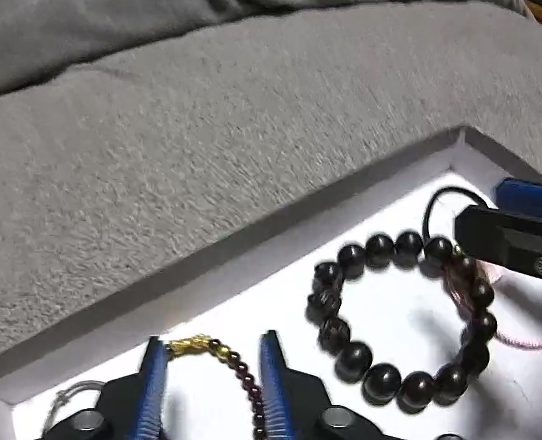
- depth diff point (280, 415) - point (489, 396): -52 mm.
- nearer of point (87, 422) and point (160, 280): Point (87, 422).
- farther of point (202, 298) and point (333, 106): Point (333, 106).
